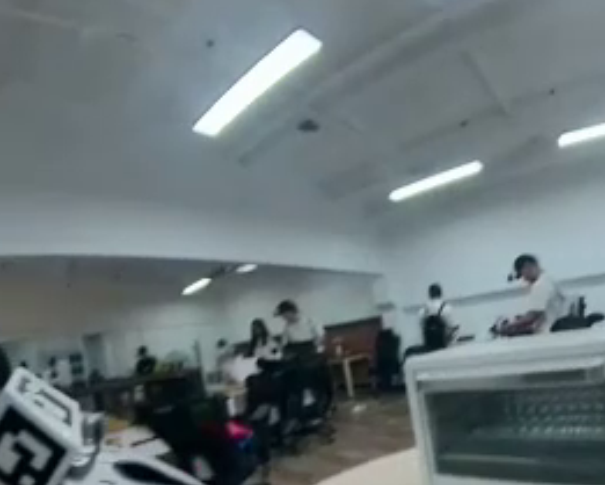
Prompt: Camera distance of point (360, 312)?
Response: About 5.7 meters.

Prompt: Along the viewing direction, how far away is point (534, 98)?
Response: About 3.2 meters.

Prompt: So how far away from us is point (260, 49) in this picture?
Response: About 3.0 meters.

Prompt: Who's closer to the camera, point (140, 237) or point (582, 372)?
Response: Point (582, 372).

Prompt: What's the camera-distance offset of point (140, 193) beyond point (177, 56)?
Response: About 0.6 meters.

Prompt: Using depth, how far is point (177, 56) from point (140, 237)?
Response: About 1.6 meters.

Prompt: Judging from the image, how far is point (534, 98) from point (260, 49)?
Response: About 2.6 meters.

